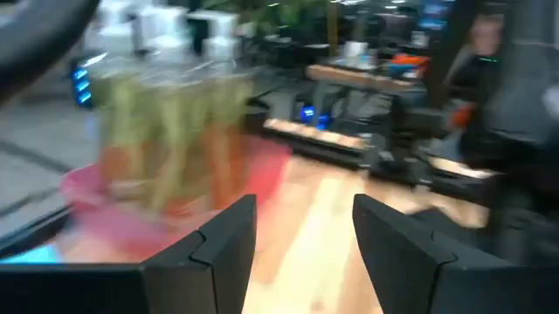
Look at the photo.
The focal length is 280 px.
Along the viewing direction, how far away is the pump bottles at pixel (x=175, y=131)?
266 millimeters
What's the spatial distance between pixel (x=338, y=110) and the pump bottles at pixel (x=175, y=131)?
2619 millimeters
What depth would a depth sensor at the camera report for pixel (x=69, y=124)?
2604 millimeters
